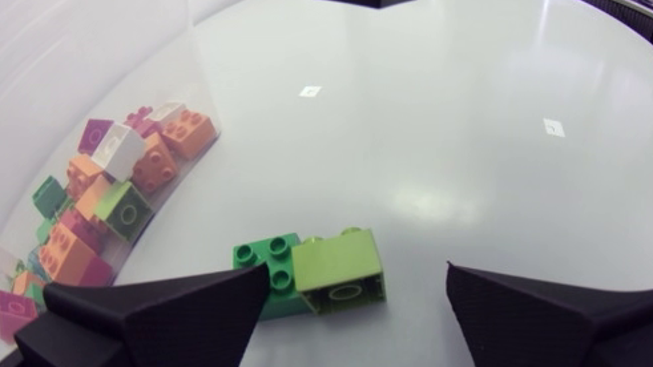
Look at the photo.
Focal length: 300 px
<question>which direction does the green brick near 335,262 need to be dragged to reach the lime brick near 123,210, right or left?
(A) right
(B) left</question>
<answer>B</answer>
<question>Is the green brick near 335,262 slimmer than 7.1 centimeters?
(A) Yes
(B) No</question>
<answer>A</answer>
